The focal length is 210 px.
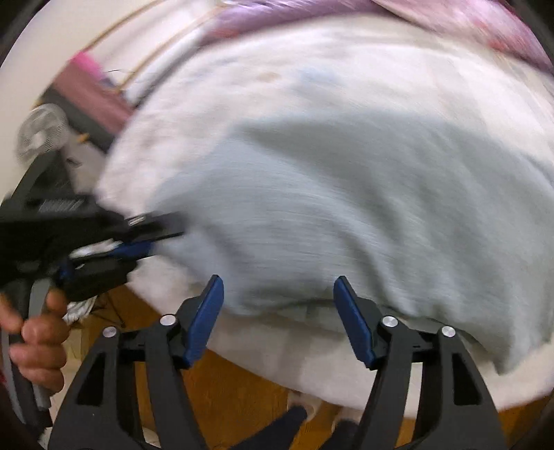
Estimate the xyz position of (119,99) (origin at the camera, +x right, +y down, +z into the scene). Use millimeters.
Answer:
(-1024, -806, 884)

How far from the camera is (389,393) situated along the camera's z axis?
41 mm

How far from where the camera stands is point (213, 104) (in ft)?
1.353

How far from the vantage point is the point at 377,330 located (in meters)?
0.074

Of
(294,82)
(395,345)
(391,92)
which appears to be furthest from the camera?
(294,82)

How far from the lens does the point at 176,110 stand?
1.627 feet

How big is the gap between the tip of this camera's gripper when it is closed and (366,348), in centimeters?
7.2

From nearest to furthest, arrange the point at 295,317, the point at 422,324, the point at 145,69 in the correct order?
the point at 422,324 → the point at 295,317 → the point at 145,69

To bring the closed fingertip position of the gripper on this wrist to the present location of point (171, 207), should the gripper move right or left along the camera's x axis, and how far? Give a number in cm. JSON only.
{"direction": "left", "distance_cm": 9.5}

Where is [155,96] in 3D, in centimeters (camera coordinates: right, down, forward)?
(-54.3, -56.8, 69.1)

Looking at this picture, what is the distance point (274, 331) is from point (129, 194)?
46.3 centimetres

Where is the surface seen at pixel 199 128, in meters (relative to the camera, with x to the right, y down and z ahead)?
(-0.168, -0.204, 0.392)

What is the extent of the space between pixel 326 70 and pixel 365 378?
480 millimetres

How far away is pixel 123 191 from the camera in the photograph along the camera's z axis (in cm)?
44.8

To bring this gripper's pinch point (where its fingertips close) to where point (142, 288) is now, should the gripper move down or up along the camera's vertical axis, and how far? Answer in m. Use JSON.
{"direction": "down", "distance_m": 0.069}

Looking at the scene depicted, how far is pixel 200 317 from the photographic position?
83 millimetres

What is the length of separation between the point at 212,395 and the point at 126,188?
2.988ft

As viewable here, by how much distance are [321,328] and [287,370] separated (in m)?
0.059

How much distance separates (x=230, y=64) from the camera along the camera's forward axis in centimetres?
50.9

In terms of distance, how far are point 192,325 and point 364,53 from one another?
0.519 metres

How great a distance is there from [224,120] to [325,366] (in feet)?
1.365

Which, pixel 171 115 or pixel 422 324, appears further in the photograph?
pixel 171 115

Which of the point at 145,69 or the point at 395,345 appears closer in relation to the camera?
the point at 395,345

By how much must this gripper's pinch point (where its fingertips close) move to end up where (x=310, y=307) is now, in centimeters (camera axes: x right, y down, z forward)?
(2.7, 4.0, 5.9)

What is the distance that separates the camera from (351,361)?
0.165 meters

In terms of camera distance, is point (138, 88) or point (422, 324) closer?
point (422, 324)

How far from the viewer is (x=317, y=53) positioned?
1.207ft
